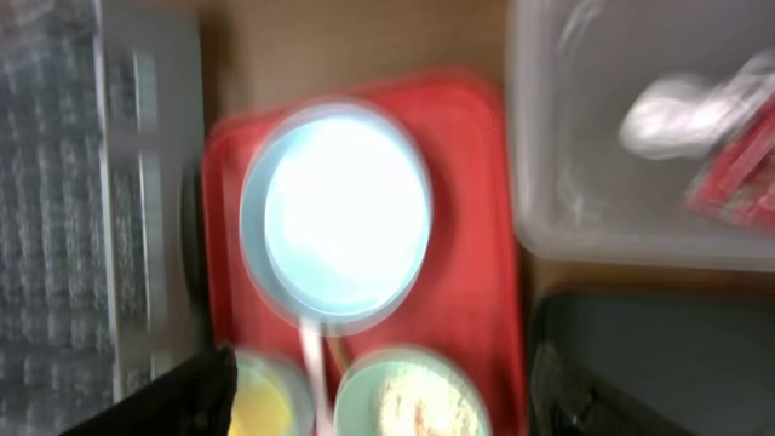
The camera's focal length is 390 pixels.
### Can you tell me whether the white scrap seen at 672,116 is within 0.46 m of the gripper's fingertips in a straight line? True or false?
true

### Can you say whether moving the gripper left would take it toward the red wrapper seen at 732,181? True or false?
false

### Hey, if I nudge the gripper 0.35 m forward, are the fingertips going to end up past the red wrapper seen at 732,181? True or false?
true

